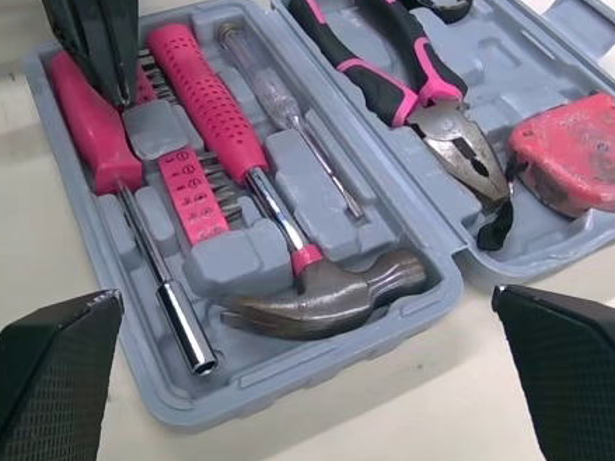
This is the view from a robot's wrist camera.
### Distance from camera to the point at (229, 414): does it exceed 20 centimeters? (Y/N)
N

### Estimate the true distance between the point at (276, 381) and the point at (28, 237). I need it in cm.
12.0 centimeters

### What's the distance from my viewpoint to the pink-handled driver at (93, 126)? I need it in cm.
22.7 centimeters

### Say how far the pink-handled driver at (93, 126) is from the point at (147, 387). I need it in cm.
11.6 centimeters

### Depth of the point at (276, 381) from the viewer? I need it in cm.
17.8 centimeters

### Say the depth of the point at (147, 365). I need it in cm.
17.9 centimeters

